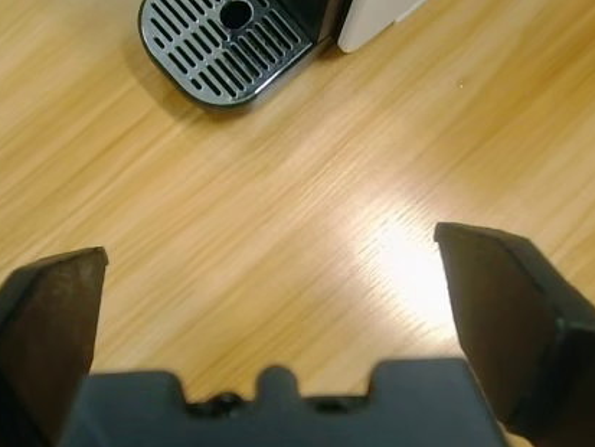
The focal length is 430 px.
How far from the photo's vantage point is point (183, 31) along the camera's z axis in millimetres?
254

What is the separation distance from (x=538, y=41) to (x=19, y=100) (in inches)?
13.15

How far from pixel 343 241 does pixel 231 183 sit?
7.8 cm

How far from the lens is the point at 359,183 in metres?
0.28

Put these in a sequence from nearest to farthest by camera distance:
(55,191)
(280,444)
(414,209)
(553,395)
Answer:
(280,444) → (553,395) → (55,191) → (414,209)

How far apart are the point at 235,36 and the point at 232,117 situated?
4.4 centimetres

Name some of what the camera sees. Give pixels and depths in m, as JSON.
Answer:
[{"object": "drip tray", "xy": [225, 31], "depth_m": 0.257}]

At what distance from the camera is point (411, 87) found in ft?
0.97

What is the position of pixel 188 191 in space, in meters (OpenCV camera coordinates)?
(-0.067, -0.020, 0.262)

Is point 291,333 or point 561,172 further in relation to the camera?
point 561,172

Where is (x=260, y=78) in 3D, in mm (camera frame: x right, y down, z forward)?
(-22, -81, 255)

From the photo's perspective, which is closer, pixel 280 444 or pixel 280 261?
pixel 280 444

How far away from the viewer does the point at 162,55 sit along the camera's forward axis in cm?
25.1

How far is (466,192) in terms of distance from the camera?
0.29 m

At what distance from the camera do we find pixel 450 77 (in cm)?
30.0

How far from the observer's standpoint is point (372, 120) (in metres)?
0.29

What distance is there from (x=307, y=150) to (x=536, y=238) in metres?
0.16

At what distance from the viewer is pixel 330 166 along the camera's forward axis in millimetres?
278
